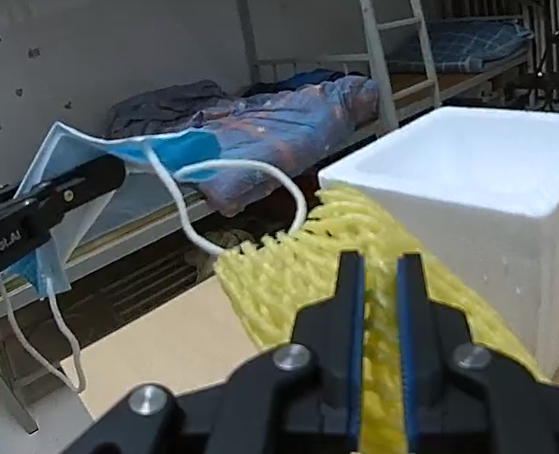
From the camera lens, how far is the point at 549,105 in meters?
2.655

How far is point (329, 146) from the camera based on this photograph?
1.701 m

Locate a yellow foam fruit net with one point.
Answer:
(294, 275)

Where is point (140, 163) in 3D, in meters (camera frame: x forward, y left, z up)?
(0.229, 0.071, 0.029)

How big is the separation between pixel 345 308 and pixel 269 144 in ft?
4.800

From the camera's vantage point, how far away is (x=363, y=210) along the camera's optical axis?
0.500 ft

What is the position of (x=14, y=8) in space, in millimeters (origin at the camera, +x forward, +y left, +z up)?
(1803, 1324, 934)

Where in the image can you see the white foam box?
(501, 191)

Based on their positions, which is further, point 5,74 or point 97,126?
point 97,126

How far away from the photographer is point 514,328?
25.0 centimetres

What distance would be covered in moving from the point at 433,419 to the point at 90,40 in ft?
7.949

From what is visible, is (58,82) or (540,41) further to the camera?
(540,41)

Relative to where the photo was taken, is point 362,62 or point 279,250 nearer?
point 279,250

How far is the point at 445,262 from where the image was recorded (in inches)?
10.59

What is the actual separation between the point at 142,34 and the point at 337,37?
1438 mm

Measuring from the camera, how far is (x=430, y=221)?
0.264 meters

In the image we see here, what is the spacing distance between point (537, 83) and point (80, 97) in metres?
2.685

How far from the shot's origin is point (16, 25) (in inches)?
72.26

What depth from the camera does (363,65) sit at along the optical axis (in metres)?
2.140
